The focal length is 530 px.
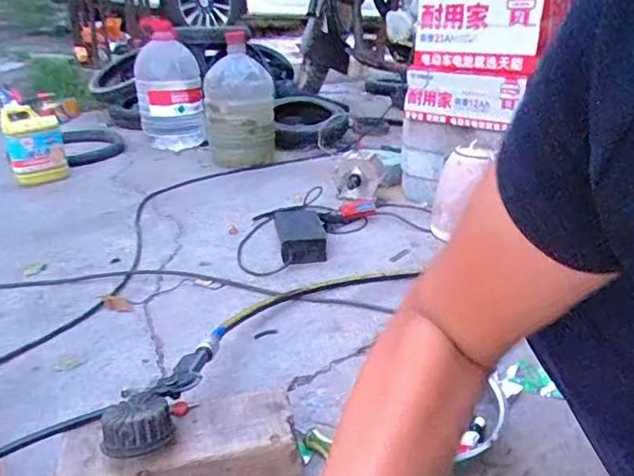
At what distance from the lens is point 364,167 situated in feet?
4.761

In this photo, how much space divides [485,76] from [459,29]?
0.143 m

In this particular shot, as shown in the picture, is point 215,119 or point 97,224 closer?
point 97,224

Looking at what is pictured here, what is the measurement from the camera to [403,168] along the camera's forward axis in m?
1.501

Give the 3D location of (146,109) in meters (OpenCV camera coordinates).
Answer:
(-0.553, -0.417, 1.742)

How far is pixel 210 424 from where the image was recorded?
1.948ft

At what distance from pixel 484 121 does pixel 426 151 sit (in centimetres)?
17.0

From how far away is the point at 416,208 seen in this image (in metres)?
1.395

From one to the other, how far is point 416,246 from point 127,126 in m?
1.288

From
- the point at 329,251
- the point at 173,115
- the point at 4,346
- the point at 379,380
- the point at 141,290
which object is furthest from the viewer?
the point at 173,115

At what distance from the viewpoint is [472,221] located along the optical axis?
0.315m

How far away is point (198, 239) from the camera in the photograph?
1209 mm

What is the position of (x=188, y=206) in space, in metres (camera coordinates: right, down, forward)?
(-0.333, -0.081, 1.386)

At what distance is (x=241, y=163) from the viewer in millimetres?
1720

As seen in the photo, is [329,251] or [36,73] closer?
[329,251]

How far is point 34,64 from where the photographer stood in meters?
2.330

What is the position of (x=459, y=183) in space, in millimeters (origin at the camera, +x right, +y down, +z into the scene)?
(319, -122, 1180)

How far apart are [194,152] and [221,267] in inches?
32.32

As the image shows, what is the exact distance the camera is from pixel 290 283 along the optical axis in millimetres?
1043

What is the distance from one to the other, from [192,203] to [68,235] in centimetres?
33.2

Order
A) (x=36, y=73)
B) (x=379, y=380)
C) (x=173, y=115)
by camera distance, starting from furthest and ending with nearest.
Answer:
1. (x=36, y=73)
2. (x=173, y=115)
3. (x=379, y=380)

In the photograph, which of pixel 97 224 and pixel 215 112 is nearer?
pixel 97 224

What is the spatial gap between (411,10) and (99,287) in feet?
5.590
